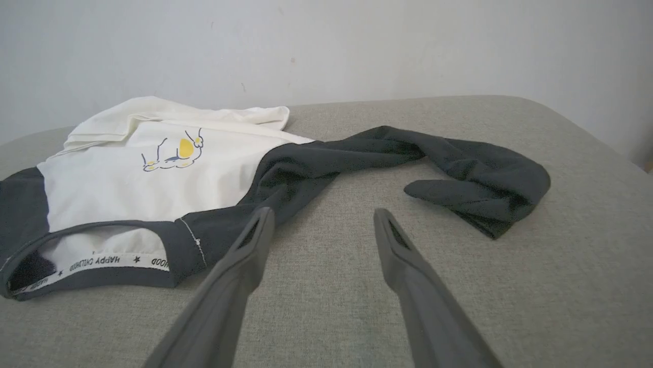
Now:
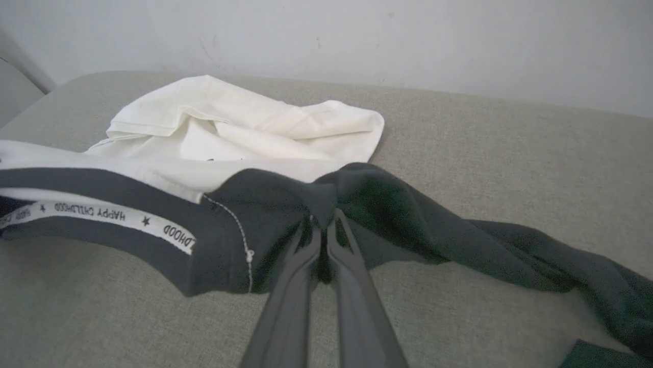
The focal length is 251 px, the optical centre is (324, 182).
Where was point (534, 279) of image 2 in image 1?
[386, 159]
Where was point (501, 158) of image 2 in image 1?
[372, 120]
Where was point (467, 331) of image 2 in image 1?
[349, 195]
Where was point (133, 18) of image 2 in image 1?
[76, 84]
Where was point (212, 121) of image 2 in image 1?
[157, 120]
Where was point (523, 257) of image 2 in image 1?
[374, 145]
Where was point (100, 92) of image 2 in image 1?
[44, 138]
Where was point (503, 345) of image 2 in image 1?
[374, 197]
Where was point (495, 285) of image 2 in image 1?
[366, 172]
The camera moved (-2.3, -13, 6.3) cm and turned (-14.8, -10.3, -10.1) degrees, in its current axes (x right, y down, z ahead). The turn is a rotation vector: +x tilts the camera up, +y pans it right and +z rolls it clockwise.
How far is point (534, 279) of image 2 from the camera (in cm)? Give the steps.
Match in image 1: (386, 159)
Lens distortion: too large to triangulate
Depth ≈ 15.5 cm
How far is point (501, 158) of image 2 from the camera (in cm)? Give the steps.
Match in image 1: (372, 120)
Lens distortion: small
Corrected for the turn = (372, 120) rotated by (14.8, 10.3, 10.1) degrees = (447, 54)
Parallax in y = 54 − 158 = -104 px
Pixels from centre = 54 − 182 = -128 px
Depth = (focal length × move down − pixels from centre × move ahead) / parallax = (251 × (-13) − (-128) × 6.3) / (-104) = (-3263 − (-806.4)) / (-104) = -2456.6 / (-104) = 23.6 cm
